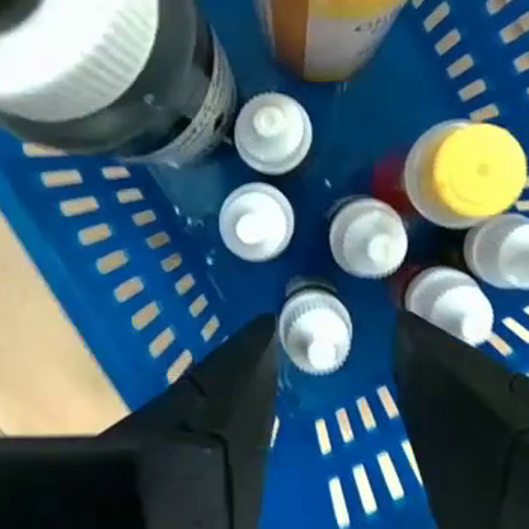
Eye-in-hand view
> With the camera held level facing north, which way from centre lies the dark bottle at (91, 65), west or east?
west
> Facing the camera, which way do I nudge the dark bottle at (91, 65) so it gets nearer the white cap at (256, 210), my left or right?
left
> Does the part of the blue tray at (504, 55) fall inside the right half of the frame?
yes
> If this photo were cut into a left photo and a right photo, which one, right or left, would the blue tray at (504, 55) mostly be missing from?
left
